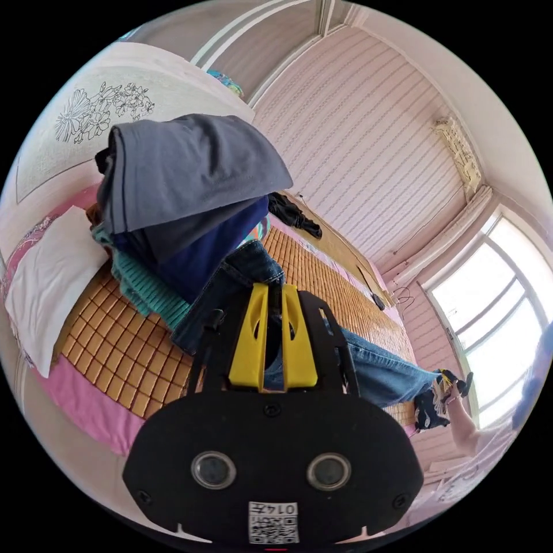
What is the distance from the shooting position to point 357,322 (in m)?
0.803

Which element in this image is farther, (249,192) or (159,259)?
(249,192)

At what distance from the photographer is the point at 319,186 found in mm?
1593

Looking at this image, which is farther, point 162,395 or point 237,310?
point 162,395

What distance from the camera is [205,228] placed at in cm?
22.0

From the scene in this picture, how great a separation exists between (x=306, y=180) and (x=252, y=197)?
166.1 centimetres

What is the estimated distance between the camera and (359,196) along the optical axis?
1594 mm

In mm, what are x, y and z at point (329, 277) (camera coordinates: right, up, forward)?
(281, 20, 894)

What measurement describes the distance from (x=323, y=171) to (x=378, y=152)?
708mm

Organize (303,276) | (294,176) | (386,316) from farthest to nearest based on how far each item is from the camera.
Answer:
(294,176) > (386,316) > (303,276)

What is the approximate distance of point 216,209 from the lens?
22.8 cm

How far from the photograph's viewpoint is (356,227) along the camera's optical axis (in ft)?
5.972

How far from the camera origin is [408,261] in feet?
6.419

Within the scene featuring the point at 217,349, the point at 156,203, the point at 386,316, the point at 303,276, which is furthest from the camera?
the point at 386,316

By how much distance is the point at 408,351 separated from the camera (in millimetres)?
1123

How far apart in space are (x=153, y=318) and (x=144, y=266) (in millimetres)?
136

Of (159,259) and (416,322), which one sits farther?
(416,322)

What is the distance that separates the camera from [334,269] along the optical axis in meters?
1.029

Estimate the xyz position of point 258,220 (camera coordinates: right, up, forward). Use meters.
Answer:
(-0.045, 0.132, 0.334)

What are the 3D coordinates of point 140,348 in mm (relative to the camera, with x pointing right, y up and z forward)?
(-256, -124, 218)

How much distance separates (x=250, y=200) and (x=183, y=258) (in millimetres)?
158

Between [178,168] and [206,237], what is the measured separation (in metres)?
0.115

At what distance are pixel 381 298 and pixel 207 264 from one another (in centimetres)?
157.4
